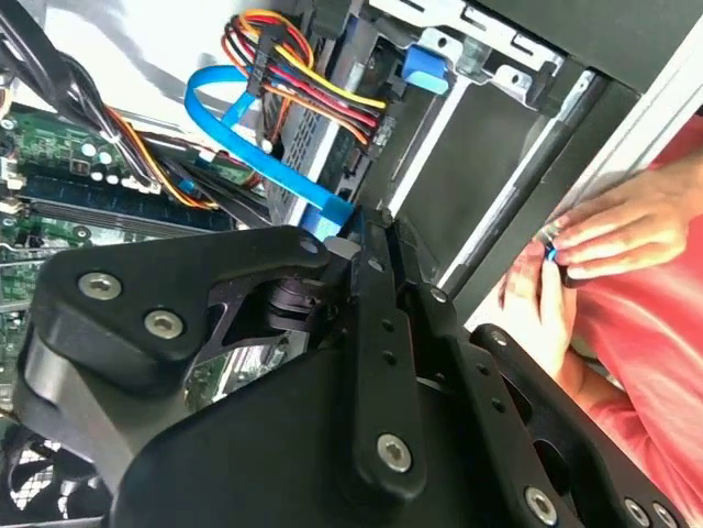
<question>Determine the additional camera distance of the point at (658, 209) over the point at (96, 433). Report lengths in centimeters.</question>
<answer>34.3 centimeters</answer>
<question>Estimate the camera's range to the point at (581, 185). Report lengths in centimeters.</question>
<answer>44.0 centimeters</answer>
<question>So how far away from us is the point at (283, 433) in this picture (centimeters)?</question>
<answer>6.6 centimeters</answer>
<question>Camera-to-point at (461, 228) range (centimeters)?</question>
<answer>23.7 centimeters</answer>
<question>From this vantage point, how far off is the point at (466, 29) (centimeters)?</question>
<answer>14.1 centimeters</answer>
